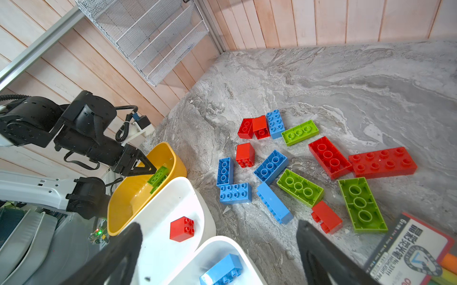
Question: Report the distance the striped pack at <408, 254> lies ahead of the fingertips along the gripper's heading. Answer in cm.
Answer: 3.9

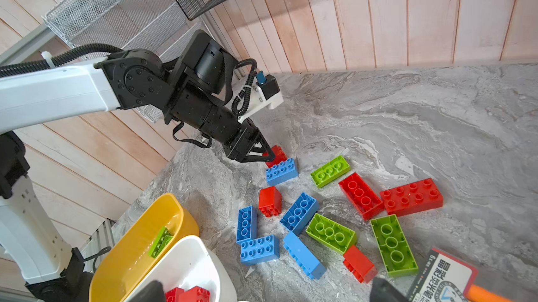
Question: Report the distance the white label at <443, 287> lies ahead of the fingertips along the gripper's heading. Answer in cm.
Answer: 8.0

